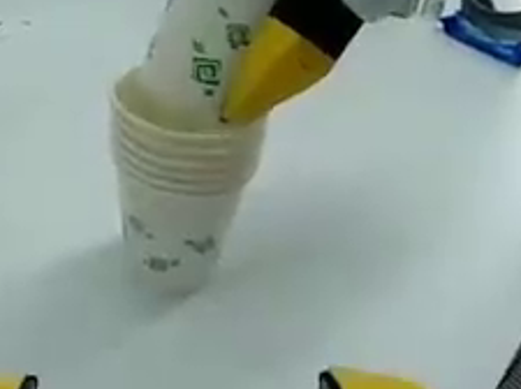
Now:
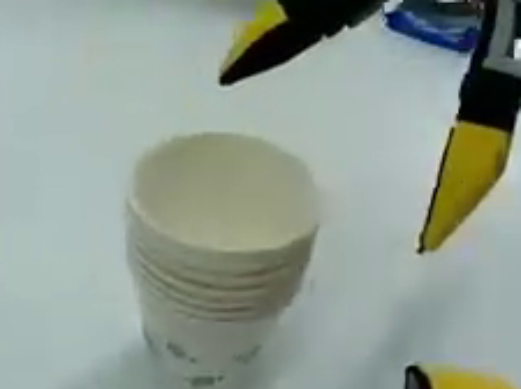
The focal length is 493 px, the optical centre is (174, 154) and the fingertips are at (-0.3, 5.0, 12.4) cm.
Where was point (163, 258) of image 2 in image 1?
[146, 150]
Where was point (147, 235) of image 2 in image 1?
[133, 132]
